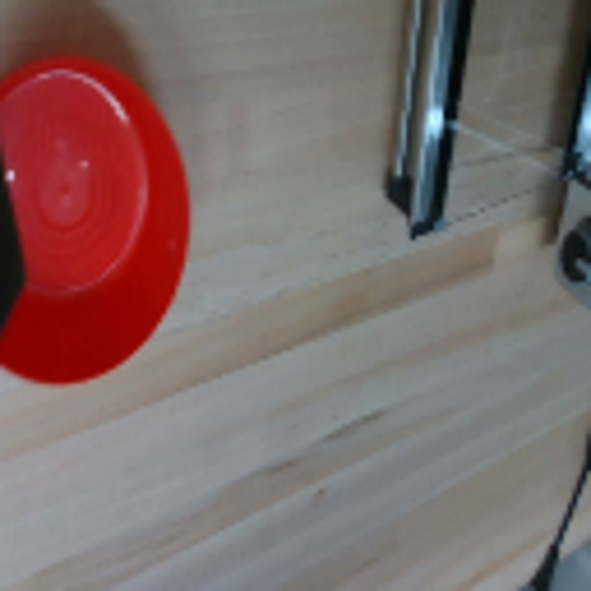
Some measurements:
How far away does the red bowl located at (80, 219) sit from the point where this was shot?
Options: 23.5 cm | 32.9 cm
32.9 cm

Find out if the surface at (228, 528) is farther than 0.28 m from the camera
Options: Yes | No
Yes

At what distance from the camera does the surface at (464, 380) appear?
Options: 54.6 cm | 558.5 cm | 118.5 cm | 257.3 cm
54.6 cm

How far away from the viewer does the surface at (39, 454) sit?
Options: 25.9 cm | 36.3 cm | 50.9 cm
36.3 cm

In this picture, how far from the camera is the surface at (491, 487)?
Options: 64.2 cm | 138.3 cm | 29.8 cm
64.2 cm

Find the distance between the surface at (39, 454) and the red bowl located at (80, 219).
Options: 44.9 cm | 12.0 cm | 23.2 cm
12.0 cm

